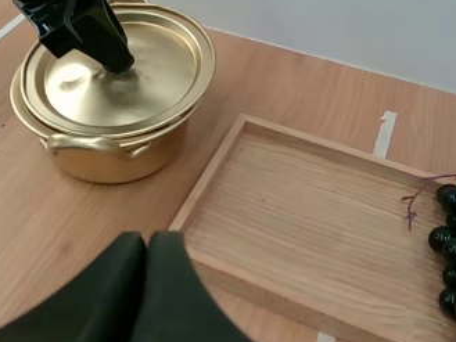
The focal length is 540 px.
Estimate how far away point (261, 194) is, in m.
0.452
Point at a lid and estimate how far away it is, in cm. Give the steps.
Location: (69, 90)
Edges: (37, 118), (202, 30)
Size in the image = √((202 - 37)² + (118 - 30)²) = 187 px
Physical size ≈ 16.9 cm
Depth = focal length · physical size / size in the image = 540 · 16.9 / 187 = 48.8 cm
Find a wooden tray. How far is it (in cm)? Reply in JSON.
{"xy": [291, 220], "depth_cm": 43.1}
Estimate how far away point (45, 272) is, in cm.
40.3
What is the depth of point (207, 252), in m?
0.408
